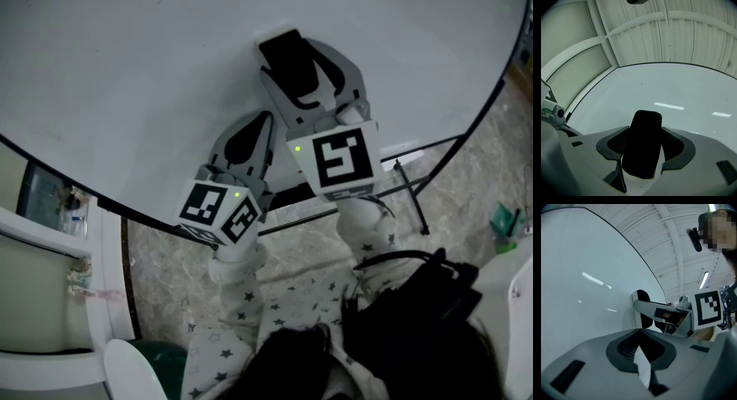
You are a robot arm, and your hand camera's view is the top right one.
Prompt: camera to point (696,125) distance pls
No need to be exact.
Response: Roughly 8 cm from the viewpoint.

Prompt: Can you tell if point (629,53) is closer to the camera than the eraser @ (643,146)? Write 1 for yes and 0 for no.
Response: 0

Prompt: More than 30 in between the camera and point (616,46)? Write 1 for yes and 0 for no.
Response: 1

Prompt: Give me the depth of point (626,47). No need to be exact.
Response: It's about 130 cm away.

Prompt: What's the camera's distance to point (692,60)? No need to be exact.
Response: Estimated at 90 cm.

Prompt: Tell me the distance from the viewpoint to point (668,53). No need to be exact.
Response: 105 cm or so.

